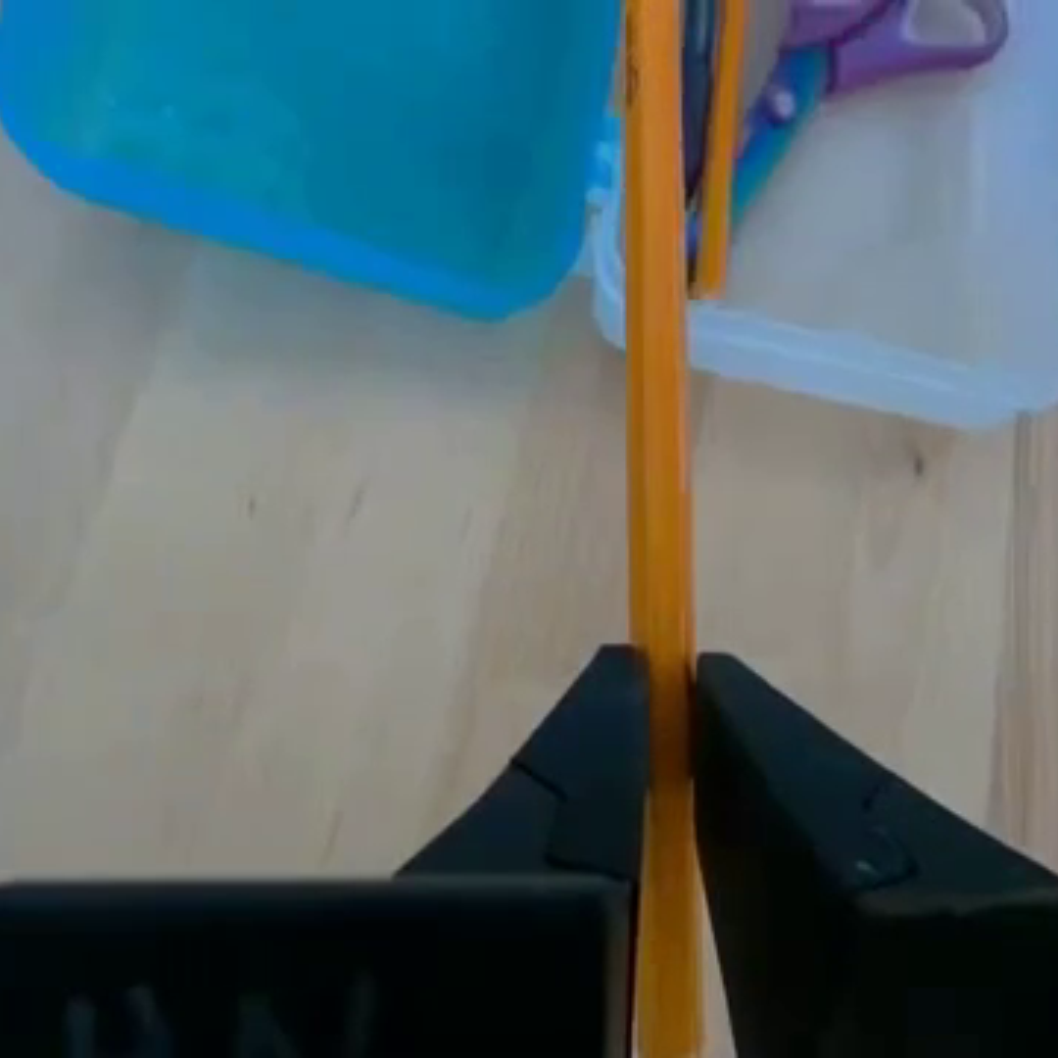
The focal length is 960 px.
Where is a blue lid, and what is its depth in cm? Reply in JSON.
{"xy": [360, 136], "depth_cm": 26.4}
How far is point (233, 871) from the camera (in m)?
0.212
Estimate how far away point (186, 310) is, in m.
0.244
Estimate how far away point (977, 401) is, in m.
0.281
